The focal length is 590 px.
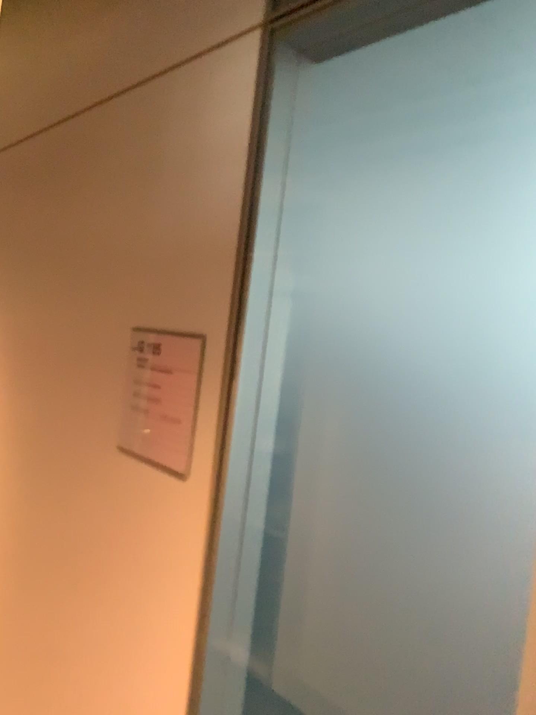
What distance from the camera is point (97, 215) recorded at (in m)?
1.17

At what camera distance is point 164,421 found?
3.03 ft

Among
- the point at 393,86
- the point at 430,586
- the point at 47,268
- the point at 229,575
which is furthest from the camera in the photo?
the point at 47,268

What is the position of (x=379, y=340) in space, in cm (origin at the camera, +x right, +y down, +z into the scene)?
(15, -1, 76)

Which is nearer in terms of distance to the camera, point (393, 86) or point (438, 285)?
point (438, 285)

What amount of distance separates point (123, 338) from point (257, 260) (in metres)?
0.35

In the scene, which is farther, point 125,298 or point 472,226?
point 125,298

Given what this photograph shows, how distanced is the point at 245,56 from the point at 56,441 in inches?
32.9

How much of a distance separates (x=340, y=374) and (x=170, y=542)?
367mm

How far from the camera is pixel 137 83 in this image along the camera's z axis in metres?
1.09

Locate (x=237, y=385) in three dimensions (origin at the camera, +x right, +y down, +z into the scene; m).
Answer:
(-0.04, 0.05, 0.82)

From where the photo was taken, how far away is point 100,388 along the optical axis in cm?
110

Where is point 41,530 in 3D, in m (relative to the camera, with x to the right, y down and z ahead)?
(-0.48, 0.38, 1.26)

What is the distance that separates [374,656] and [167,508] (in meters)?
0.36

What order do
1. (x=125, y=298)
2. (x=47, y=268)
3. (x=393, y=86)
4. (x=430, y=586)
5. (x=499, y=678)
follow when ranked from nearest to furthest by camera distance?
(x=499, y=678) < (x=430, y=586) < (x=393, y=86) < (x=125, y=298) < (x=47, y=268)

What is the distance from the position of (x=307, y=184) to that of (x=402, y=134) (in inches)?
6.5

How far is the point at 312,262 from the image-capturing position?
0.86m

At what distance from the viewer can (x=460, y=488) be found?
662 millimetres

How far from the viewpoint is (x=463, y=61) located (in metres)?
0.70

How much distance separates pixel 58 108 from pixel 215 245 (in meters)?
0.76

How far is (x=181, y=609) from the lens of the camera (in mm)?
860

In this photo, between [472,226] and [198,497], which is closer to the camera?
[472,226]

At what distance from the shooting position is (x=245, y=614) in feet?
2.84
